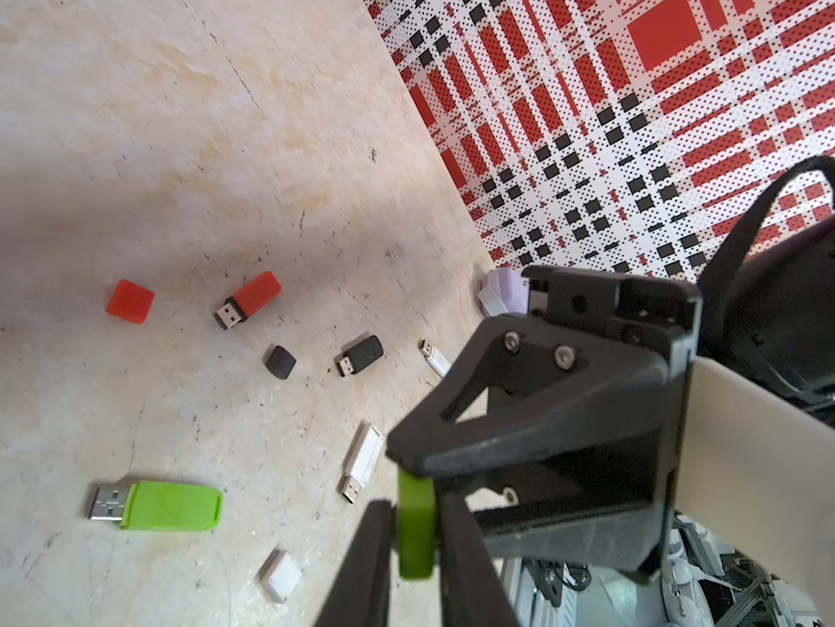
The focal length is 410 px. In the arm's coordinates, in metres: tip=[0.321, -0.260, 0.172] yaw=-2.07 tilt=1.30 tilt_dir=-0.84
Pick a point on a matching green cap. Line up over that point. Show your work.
Matching green cap: at (416, 527)
Going straight down, the gripper lands at: (414, 518)
Offset right in the picture: about -0.003 m
Offset up in the picture: about -0.003 m
Picture right, in the arm's axes = (cos(yaw), sin(yaw)) = (cos(-2.07), sin(-2.07)) = (-0.479, -0.878)
Picture up, in the arm's axes = (-sin(yaw), cos(yaw)) = (0.878, -0.479)
Move = offset right * picture right + offset up * picture up = -0.003 * (-0.479, -0.878) + (-0.003) * (0.878, -0.479) = (-0.001, 0.004) m
Goal = tip + move = (0.321, -0.260) + (-0.001, 0.004) = (0.320, -0.256) m
Length of the move = sqrt((-0.001)^2 + 0.004^2) = 0.004 m
Lined up before moving (within 0.02 m)? 0.004 < 0.02, so yes
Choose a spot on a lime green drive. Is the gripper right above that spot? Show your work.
Lime green drive: at (170, 505)
Going straight down, the gripper lands at: (414, 518)
Offset right in the picture: about 0.006 m, after correcting for the viewing angle (in raw pixels, the point is left of the landing spot)
Offset up in the picture: about 0.025 m
Picture right, in the arm's axes = (cos(yaw), sin(yaw)) = (cos(-2.07), sin(-2.07)) = (-0.479, -0.878)
Picture up, in the arm's axes = (-sin(yaw), cos(yaw)) = (0.878, -0.479)
Move = offset right * picture right + offset up * picture up = 0.006 * (-0.479, -0.878) + 0.025 * (0.878, -0.479) = (0.019, -0.017) m
Goal = tip + move = (0.321, -0.260) + (0.019, -0.017) = (0.340, -0.277) m
Length of the move = sqrt(0.019^2 + (-0.017)^2) = 0.025 m
Lined up (within 0.02 m)? 0.025 >= 0.02, so no
